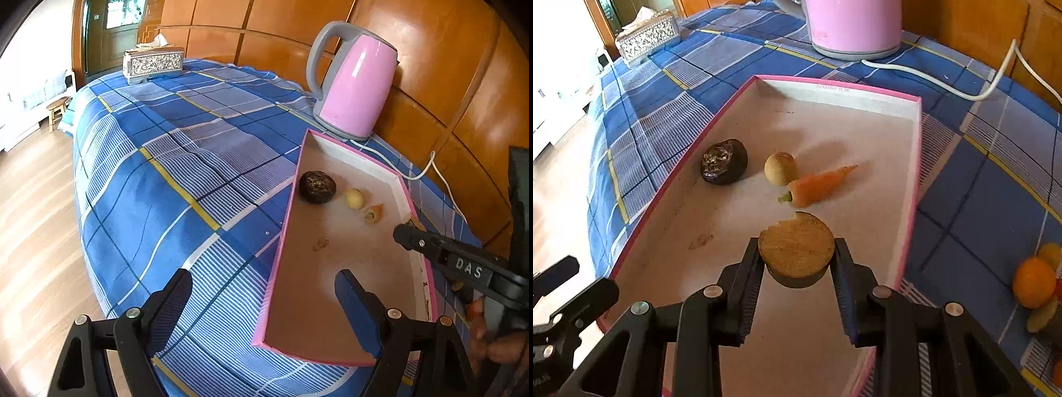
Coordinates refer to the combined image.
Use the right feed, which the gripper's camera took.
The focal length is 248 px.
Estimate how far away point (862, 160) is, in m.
0.203
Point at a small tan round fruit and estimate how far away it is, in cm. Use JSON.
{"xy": [780, 168], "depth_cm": 18.7}
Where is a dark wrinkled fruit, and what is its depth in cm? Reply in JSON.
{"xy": [724, 161], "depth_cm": 19.5}
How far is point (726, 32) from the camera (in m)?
0.474
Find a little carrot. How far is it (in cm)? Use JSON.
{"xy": [822, 183], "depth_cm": 18.1}
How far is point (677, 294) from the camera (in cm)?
15.6
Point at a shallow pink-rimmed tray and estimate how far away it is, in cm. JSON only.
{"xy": [842, 95], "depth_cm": 23.7}
